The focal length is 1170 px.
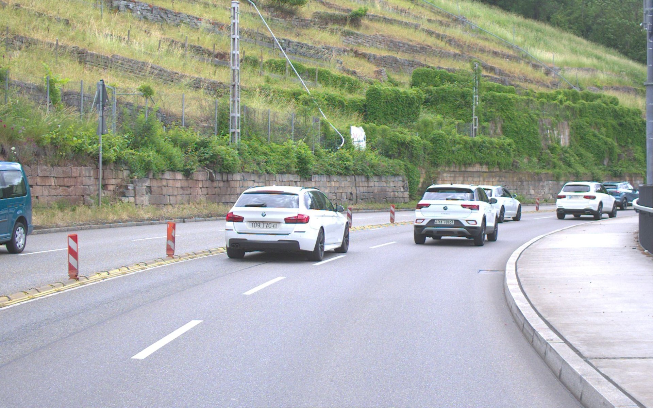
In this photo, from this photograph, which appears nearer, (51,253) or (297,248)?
(297,248)

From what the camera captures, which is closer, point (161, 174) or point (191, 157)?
point (161, 174)

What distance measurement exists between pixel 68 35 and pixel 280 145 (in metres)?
11.3

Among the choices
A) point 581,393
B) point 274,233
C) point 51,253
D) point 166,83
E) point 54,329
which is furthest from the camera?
point 166,83

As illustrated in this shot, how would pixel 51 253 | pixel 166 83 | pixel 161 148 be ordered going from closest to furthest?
pixel 51 253
pixel 161 148
pixel 166 83

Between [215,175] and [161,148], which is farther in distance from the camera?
[215,175]

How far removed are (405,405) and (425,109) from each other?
2448 inches

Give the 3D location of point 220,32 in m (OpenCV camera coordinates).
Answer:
(-6.02, -9.60, 67.43)

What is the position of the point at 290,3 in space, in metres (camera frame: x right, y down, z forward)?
(-2.26, -12.96, 77.36)

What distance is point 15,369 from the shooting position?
31.1 feet

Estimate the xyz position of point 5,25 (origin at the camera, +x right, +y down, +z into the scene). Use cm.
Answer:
(-1319, -717, 4817)

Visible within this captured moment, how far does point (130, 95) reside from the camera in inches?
1751

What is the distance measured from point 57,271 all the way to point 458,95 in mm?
59195

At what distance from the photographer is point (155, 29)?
2558 inches

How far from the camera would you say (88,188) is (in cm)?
3453

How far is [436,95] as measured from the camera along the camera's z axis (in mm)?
75927

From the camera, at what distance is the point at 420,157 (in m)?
64.9

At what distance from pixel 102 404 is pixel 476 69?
7145cm

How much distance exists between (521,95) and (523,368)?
6971 cm

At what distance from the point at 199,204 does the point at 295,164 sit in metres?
9.05

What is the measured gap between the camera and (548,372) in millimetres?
9871

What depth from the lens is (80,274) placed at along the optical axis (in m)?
19.0

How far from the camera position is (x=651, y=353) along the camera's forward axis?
979 cm
